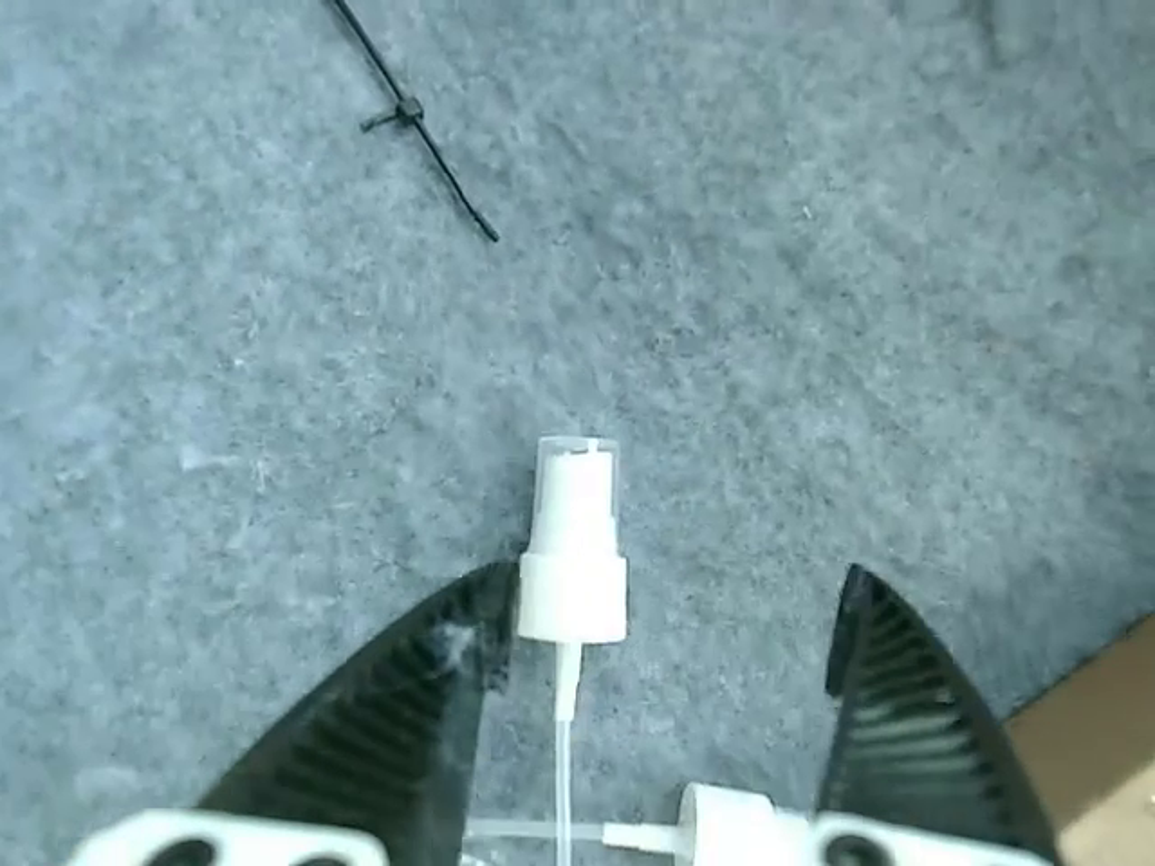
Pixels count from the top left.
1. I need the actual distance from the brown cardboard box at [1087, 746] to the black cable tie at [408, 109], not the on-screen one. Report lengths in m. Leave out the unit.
0.189
